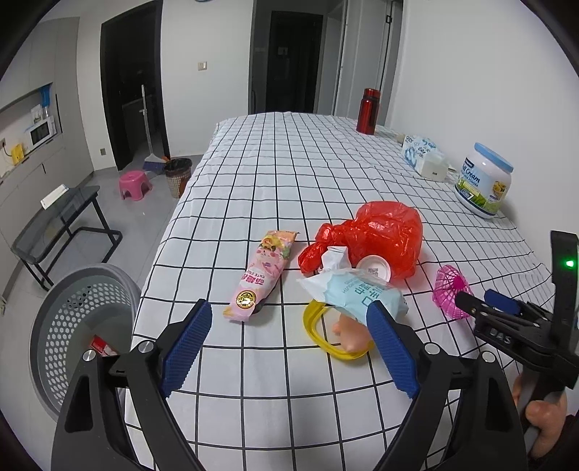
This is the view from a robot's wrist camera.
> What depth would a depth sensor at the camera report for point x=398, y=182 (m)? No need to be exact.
0.46 metres
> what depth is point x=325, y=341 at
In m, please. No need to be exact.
0.19 metres
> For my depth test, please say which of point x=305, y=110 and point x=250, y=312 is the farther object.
Point x=305, y=110
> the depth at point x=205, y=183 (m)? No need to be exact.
0.38 metres
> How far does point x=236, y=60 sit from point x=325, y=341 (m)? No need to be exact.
2.29 metres
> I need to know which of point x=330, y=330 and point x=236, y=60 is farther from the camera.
Point x=236, y=60
